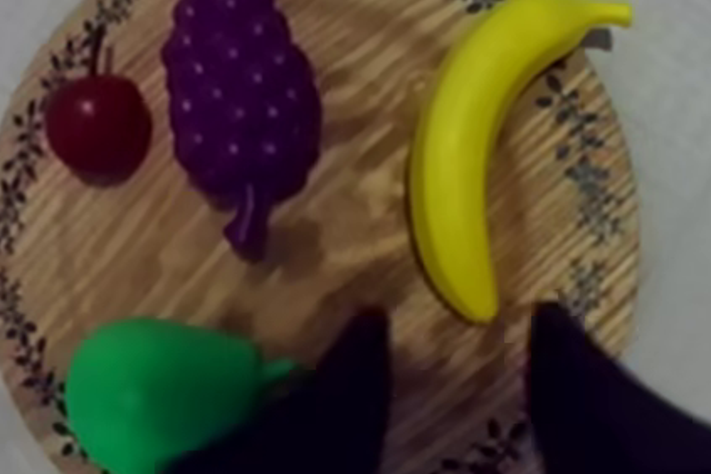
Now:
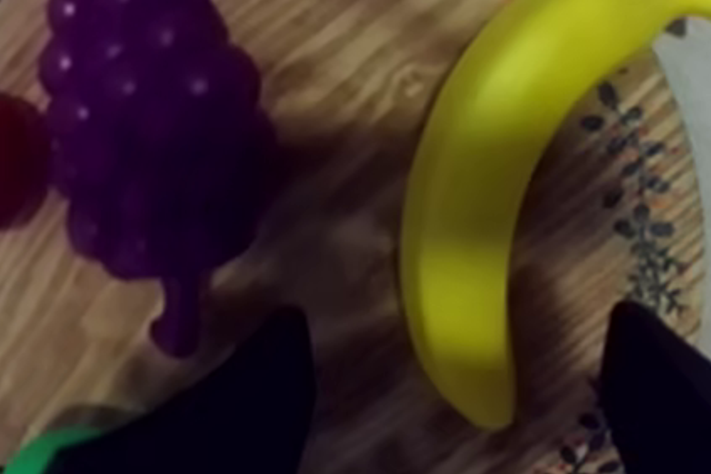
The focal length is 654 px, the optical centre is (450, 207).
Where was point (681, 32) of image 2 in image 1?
[608, 47]
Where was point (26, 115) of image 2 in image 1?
[137, 96]
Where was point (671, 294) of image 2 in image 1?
[613, 222]
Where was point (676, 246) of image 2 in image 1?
[613, 186]
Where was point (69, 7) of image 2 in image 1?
[190, 12]
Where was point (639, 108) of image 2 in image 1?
[576, 91]
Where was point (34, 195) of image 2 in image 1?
[133, 159]
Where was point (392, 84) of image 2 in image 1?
[404, 83]
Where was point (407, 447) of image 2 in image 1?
[411, 354]
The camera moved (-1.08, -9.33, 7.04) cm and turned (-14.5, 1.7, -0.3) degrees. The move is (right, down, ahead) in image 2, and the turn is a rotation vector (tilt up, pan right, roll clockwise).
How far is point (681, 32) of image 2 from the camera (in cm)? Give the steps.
In image 1: (608, 47)
Lens distortion: too large to triangulate
Estimated depth ≈ 21.4 cm
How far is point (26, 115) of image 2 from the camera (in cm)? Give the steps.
In image 1: (137, 96)
Lens distortion: too large to triangulate
Estimated depth ≈ 19.1 cm
